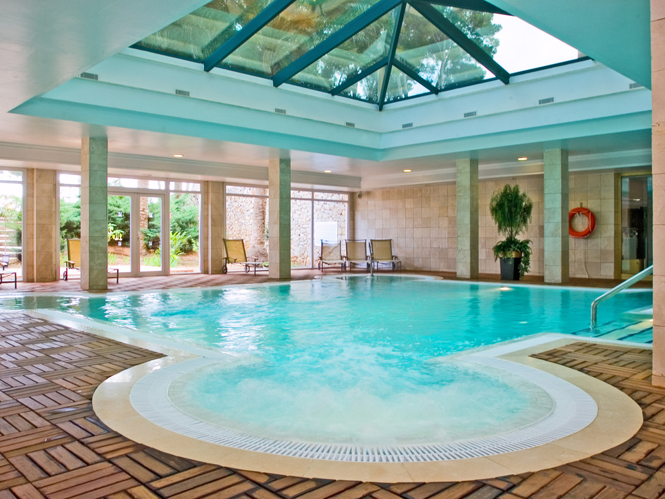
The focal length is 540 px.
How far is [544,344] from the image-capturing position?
5.32 m

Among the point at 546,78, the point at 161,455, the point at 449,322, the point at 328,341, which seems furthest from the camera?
the point at 546,78

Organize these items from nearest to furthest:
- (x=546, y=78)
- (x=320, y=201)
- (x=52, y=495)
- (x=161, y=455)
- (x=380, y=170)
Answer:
1. (x=52, y=495)
2. (x=161, y=455)
3. (x=546, y=78)
4. (x=380, y=170)
5. (x=320, y=201)

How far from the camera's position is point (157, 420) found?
299 centimetres

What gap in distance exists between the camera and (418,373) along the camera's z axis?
458 centimetres

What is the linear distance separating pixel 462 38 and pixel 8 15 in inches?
315

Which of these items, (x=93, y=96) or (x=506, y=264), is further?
(x=506, y=264)

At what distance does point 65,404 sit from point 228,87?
347 inches

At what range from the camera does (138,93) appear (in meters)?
9.89

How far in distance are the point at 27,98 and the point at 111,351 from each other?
17.3 feet

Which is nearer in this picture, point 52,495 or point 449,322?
point 52,495

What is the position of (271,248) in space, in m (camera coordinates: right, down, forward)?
(-1.61, -0.03, 14.27)

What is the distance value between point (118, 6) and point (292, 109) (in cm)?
712

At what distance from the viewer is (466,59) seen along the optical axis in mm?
11398

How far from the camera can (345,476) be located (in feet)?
7.56

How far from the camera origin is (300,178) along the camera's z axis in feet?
56.8

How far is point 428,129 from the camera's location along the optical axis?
1335cm

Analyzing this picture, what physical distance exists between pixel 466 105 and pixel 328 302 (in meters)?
6.07

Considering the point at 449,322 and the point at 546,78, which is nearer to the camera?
the point at 449,322

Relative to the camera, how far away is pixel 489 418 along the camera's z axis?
3.34m

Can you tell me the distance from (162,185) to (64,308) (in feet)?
26.6

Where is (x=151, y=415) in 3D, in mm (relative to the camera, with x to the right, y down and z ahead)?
(-1025, 937, 3065)

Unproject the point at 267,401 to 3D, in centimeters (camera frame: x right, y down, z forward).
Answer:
(-45, 105, 374)
